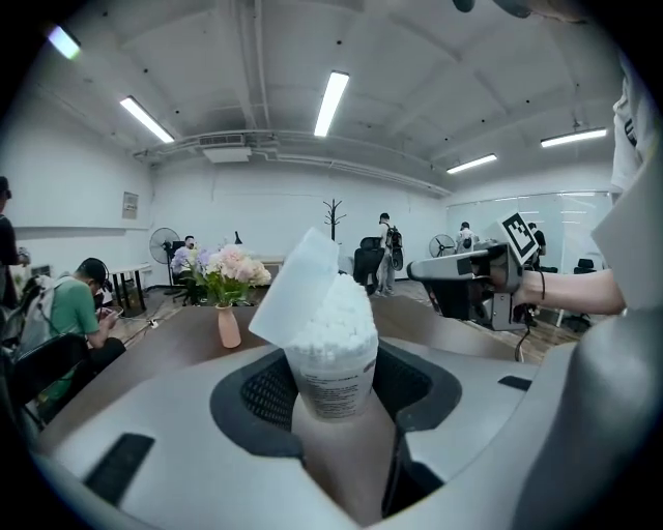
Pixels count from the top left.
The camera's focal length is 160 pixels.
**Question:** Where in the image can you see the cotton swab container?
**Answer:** (332, 357)

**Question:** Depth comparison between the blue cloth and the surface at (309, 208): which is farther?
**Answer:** not in the image

